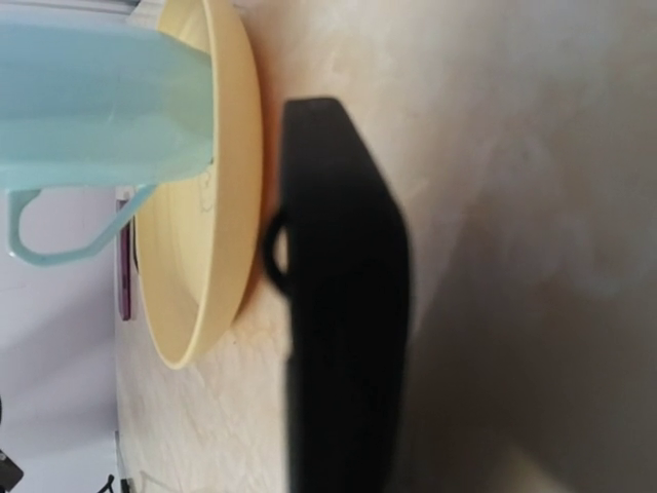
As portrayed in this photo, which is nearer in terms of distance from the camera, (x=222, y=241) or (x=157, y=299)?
(x=222, y=241)

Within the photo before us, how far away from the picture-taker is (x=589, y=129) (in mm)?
84

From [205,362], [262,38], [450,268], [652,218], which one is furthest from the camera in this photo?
[205,362]

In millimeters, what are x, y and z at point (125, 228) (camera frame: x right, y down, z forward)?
(-236, -22, 601)

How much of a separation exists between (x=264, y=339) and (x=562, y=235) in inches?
5.95

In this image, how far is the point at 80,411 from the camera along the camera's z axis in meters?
0.858

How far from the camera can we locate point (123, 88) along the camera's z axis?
20.7 cm

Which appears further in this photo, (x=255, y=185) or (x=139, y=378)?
(x=139, y=378)

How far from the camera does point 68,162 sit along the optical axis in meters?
0.209

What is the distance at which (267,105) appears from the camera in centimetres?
21.1

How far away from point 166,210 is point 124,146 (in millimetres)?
128

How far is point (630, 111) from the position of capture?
0.250 ft

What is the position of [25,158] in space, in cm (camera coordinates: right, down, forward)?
(-12.4, -3.7, 19.8)

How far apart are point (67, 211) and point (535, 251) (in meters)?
0.801

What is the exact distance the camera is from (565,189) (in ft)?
0.291

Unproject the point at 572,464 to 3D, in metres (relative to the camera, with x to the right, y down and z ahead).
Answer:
(0.045, 0.040, 0.086)

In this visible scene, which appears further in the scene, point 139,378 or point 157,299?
point 139,378

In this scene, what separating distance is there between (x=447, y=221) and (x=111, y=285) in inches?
31.45

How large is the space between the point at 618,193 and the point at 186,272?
27.3 cm

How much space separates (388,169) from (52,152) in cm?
14.7

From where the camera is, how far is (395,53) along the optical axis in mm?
133

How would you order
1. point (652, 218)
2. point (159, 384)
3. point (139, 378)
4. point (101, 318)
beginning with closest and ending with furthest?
point (652, 218) < point (159, 384) < point (139, 378) < point (101, 318)

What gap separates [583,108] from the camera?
0.084 metres
